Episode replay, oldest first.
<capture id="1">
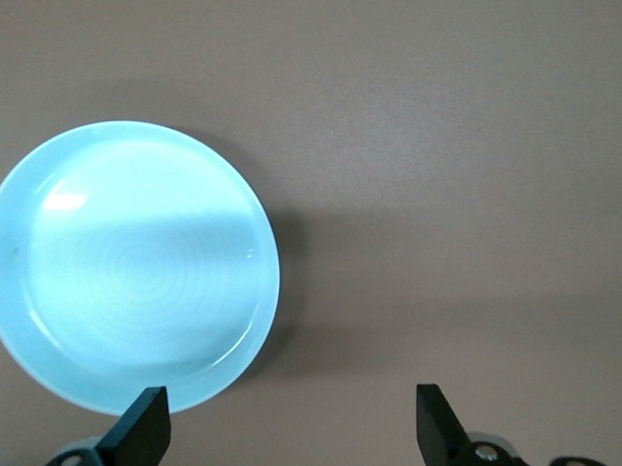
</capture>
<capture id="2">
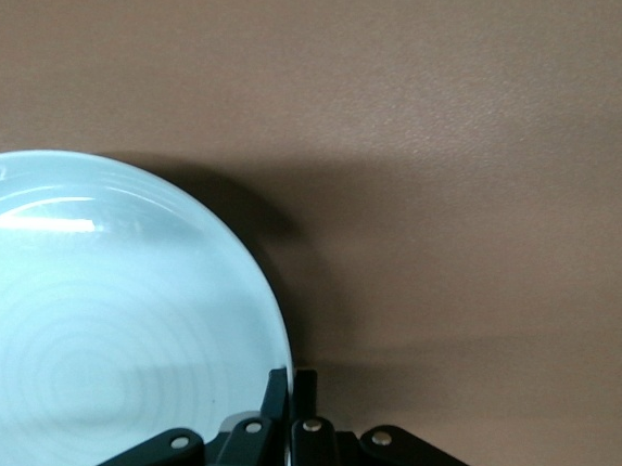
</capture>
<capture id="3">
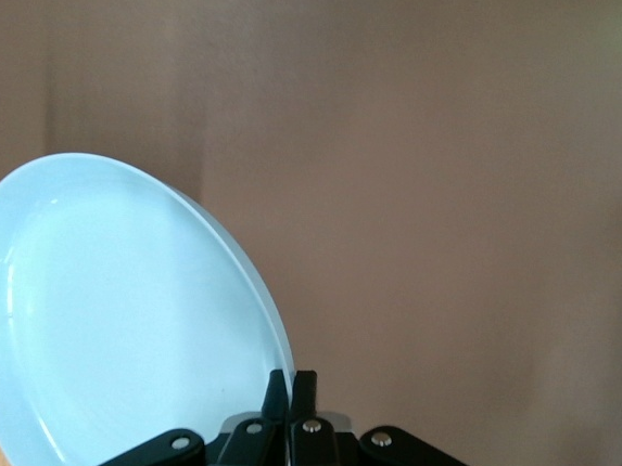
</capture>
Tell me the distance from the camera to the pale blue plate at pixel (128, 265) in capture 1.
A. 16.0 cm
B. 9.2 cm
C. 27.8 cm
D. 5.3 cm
C
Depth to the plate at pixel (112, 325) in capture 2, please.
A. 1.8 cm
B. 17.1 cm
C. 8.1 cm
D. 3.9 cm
B
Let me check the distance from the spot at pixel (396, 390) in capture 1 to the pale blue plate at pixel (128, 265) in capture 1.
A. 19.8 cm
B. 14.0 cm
A
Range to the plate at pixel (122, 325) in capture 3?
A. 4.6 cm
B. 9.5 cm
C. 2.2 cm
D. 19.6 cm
D
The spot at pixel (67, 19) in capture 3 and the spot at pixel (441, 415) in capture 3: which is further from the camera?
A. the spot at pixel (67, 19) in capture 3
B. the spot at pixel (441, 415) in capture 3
B
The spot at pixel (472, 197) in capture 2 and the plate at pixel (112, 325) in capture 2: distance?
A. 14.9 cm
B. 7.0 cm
A
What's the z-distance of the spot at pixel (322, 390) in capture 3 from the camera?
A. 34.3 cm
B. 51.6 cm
B
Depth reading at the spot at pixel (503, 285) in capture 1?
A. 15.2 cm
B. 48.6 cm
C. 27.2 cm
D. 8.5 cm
C
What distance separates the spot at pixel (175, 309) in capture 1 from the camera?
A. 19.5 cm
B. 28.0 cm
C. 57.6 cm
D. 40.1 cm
B
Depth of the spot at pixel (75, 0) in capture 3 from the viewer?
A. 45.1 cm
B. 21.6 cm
A
